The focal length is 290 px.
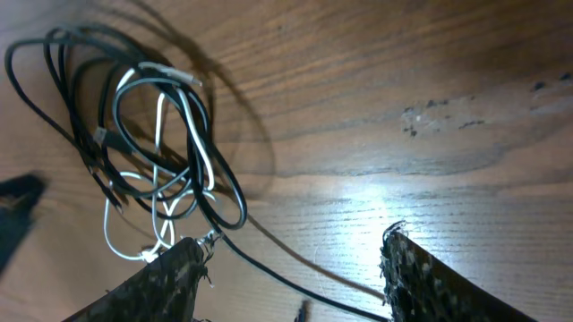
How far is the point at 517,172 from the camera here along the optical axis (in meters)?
0.138

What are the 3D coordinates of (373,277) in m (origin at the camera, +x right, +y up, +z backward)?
(0.059, -0.078, -0.191)

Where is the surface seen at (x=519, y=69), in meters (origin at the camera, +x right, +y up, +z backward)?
(0.103, 0.040, -0.126)

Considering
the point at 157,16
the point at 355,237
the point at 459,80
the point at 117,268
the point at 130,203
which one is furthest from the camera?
the point at 117,268

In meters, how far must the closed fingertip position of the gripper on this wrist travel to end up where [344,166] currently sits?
0.096

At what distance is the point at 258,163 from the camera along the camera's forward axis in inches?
8.15

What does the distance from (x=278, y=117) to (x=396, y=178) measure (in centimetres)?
8.1

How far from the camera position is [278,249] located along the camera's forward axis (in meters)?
0.222

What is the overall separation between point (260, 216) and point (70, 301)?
1.453 feet

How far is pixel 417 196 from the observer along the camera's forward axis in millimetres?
162

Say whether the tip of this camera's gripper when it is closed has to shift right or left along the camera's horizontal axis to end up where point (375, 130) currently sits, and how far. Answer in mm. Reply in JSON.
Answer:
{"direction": "right", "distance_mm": 51}

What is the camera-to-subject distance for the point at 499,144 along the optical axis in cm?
13.8

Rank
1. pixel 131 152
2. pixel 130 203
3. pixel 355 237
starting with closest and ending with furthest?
pixel 355 237 → pixel 131 152 → pixel 130 203

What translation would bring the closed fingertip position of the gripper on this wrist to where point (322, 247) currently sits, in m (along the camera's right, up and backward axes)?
(0.027, -0.026, -0.108)

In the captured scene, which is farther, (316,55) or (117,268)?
(117,268)

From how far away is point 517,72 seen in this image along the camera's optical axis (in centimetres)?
12.7

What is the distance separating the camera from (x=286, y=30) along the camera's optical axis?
169 mm

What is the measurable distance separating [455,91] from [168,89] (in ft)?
0.578

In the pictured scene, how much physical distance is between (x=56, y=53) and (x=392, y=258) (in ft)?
1.142

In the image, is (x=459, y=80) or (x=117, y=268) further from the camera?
(x=117, y=268)

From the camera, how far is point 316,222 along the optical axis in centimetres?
19.9

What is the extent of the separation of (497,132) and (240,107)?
148 mm

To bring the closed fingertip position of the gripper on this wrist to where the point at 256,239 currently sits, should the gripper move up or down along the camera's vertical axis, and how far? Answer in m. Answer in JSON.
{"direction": "down", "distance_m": 0.028}

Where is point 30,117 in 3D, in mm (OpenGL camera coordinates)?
(-302, 50, -343)

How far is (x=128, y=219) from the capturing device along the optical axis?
1.011 ft

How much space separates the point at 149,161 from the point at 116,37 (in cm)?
10.5

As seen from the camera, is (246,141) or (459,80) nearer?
(459,80)
